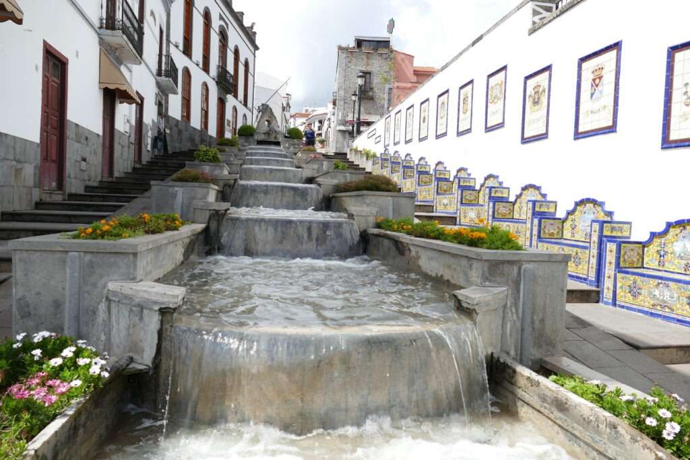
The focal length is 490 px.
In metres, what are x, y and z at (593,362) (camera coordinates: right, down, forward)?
(2.40, 1.27, 4.73)

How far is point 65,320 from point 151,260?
972mm

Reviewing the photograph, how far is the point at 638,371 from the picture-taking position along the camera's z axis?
15.0 ft

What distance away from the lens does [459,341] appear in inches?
165

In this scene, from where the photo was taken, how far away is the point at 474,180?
12828 mm

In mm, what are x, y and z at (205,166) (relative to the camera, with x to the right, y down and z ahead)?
(-3265, -1502, 11547)

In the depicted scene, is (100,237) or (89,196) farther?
(89,196)

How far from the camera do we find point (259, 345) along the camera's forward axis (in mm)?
3707

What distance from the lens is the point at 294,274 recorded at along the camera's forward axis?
6.78 meters

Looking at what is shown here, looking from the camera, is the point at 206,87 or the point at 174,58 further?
the point at 206,87

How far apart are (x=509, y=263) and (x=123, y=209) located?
306 inches

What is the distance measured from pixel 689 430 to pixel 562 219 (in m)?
5.82

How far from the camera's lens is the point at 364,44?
145 feet

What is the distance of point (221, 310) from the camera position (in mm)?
4488

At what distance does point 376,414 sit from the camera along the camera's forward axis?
12.3 feet

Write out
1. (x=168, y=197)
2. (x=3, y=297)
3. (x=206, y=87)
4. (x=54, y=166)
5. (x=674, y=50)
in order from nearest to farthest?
(x=3, y=297)
(x=674, y=50)
(x=168, y=197)
(x=54, y=166)
(x=206, y=87)

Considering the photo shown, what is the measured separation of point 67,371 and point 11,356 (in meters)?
0.52

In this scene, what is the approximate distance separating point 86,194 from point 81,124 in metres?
1.84

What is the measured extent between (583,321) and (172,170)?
12947 mm

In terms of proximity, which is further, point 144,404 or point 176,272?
point 176,272

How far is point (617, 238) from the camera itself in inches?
276

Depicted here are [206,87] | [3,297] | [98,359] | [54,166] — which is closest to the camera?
[98,359]

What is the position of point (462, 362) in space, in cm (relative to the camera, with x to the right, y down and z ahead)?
(99, 111, 414)
